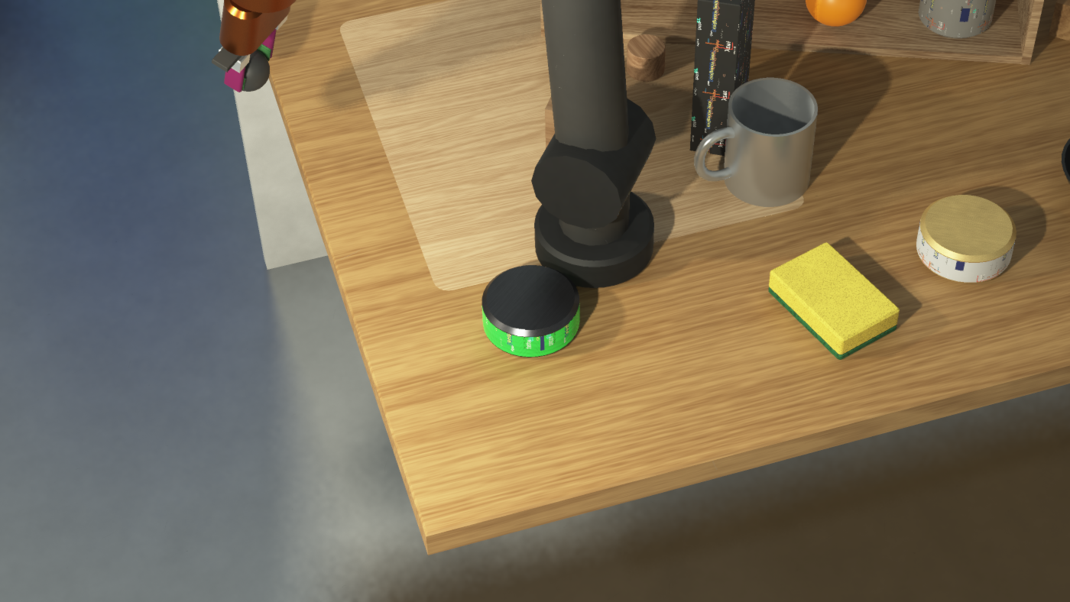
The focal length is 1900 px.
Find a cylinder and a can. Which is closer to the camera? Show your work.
Cylinder: at (646, 57), depth ≈ 186.8 cm
Can: at (530, 311), depth ≈ 163.6 cm
Depths: 163.6 < 186.8
Answer: can
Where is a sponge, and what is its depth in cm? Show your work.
Location: (833, 300)
Edges: (791, 260), (875, 340)
Span in the image = √((875 - 791)² + (340 - 260)²) = 116 px
Actual span ≈ 10.5 cm
Distance = focal length · actual span / span in the image = 1900 · 10.5 / 116 = 172.0 cm
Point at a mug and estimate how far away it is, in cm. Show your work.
Location: (761, 155)
Edges: (736, 196), (799, 84)
Span in the image = √((799 - 736)² + (196 - 84)²) = 129 px
Actual span ≈ 11.8 cm
Distance = focal length · actual span / span in the image = 1900 · 11.8 / 129 = 173.8 cm
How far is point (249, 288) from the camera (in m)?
2.578
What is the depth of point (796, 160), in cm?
172.9
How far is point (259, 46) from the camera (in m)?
1.671
